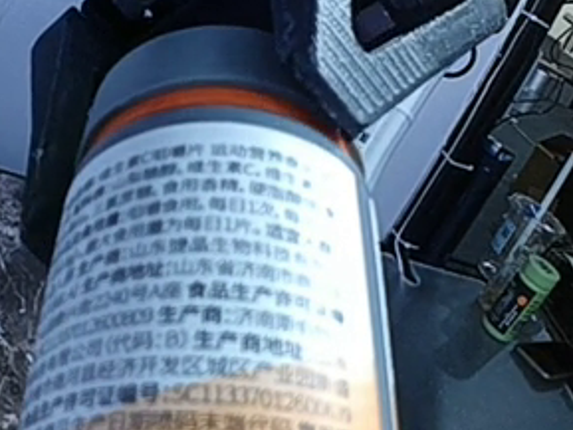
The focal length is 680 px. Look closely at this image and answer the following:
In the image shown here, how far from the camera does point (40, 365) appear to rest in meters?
0.081

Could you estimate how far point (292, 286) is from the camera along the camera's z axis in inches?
3.22

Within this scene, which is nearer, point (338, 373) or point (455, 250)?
point (338, 373)

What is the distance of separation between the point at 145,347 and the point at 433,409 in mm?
637

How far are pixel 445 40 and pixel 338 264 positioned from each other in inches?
2.55

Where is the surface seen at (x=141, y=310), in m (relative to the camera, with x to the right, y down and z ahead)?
(-0.017, 0.011, 0.077)

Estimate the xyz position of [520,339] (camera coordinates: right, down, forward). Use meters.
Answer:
(0.313, 0.165, 0.863)

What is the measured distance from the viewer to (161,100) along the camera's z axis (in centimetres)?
9.9

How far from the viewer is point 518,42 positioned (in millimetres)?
773

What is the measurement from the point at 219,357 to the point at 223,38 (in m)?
0.056

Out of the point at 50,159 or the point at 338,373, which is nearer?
the point at 338,373

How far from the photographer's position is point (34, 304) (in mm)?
528

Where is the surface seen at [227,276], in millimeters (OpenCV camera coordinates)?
(-7, 7, 80)

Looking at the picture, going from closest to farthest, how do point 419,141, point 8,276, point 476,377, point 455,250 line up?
point 8,276
point 476,377
point 419,141
point 455,250

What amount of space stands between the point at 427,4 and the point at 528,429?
0.683m

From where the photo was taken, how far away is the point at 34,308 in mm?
523

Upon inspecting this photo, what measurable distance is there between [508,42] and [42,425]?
797 mm

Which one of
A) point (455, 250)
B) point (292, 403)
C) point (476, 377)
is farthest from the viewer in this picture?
point (455, 250)

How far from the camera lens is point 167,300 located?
0.077 metres

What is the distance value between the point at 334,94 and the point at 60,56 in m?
0.094

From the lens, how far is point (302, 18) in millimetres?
102

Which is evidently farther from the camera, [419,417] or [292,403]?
[419,417]

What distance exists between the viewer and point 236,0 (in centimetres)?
17.0
